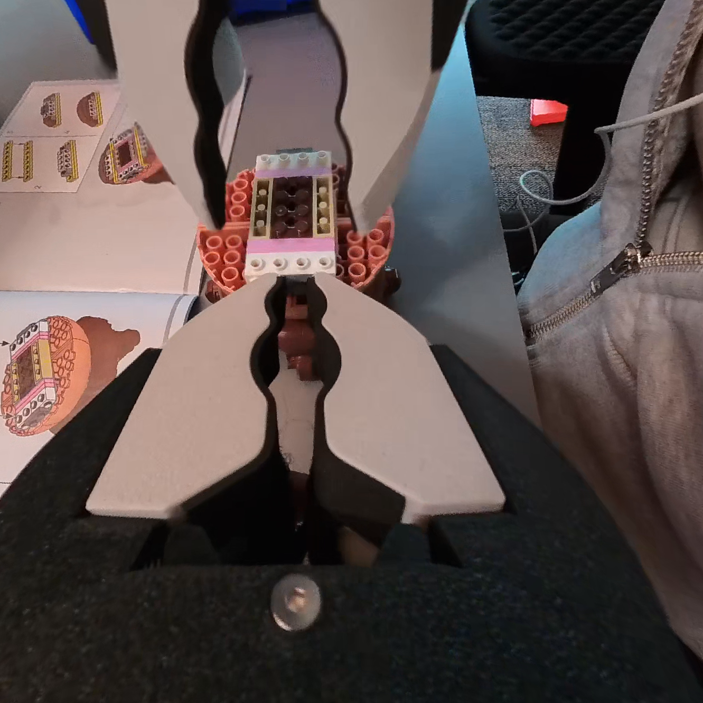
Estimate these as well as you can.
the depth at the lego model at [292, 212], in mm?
155
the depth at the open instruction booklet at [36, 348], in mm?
190
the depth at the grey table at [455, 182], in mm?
252
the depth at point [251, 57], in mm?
301
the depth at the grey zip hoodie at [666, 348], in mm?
150
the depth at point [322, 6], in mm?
91
